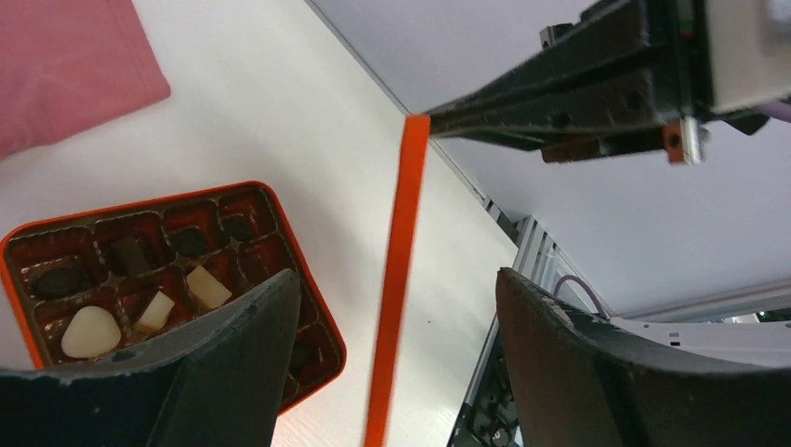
gripper tip distance to the orange gridded tin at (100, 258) - 24 centimetres
